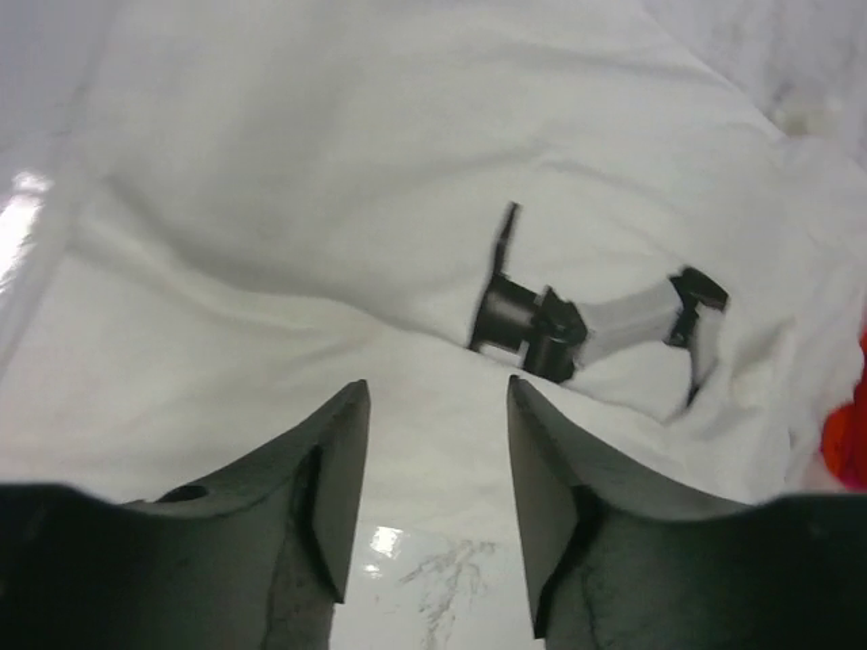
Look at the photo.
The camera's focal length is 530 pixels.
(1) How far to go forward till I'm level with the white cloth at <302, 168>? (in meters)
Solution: 0.129 m
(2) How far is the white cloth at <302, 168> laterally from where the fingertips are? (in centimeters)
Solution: left 6.1 cm
